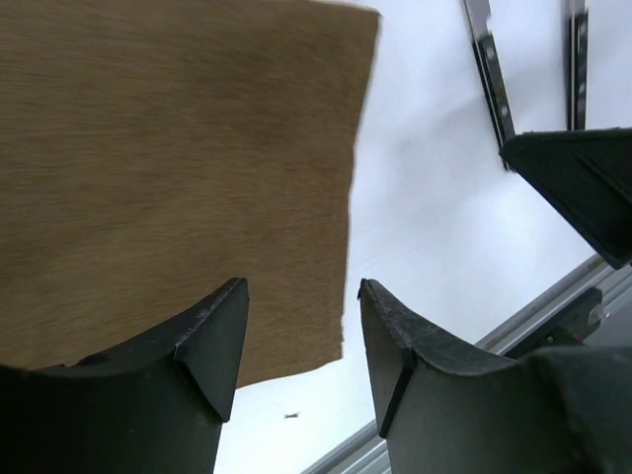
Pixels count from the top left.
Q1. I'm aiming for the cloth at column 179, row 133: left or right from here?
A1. Left.

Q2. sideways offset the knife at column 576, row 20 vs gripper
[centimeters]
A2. Right by 20.1 cm.

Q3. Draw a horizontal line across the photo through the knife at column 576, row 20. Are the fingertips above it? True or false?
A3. False.

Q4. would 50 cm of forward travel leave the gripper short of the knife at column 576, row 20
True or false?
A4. False.

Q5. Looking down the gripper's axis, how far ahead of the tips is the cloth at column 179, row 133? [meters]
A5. 0.087 m.

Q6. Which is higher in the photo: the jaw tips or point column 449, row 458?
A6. The jaw tips.

